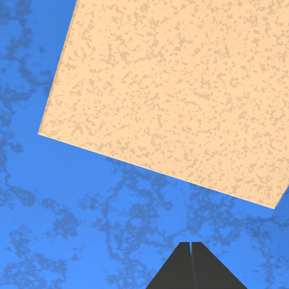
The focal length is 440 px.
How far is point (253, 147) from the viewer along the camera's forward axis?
135 mm

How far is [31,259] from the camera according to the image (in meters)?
0.272

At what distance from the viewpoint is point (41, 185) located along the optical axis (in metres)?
0.247

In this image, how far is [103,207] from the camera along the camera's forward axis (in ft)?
0.834

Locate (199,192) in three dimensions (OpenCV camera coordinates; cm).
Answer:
(3.1, 2.7, 25.0)

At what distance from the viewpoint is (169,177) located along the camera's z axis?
0.805ft

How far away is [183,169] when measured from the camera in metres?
0.139

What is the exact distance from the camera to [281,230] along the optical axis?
263mm

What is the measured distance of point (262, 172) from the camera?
0.139 metres

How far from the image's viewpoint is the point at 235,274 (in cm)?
27.9
